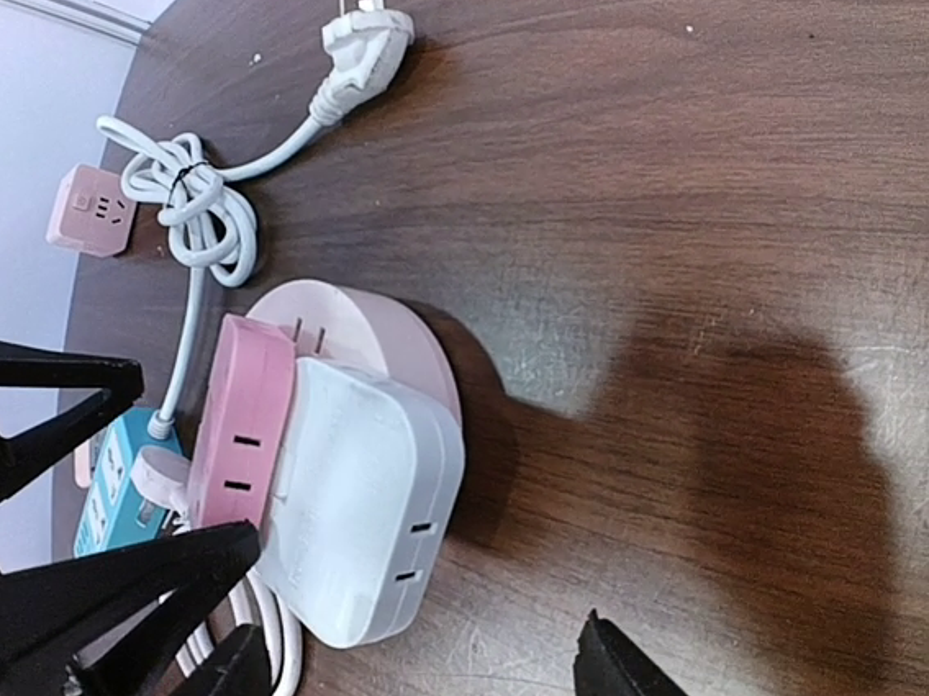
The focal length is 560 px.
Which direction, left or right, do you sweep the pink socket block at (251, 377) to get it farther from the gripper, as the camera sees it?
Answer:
left
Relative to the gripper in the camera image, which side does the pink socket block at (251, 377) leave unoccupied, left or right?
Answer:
right
